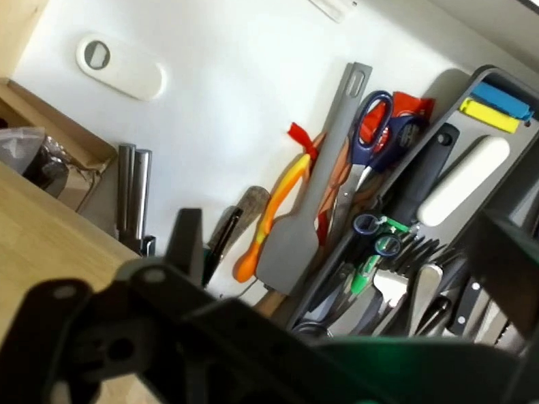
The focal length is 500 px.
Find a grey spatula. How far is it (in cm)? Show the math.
Position in the image: (289, 249)
Edge pixels: (271, 287), (360, 99)
Apparent size = sqrt((360 - 271)**2 + (287 - 99)**2) = 208 px
Physical size ~ 22.5 cm
Depth = focal length * physical size / apparent size = 500 * 22.5 / 208 = 54.1 cm
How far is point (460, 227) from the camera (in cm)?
52.2
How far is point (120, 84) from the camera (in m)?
0.544
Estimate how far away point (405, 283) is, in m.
0.528
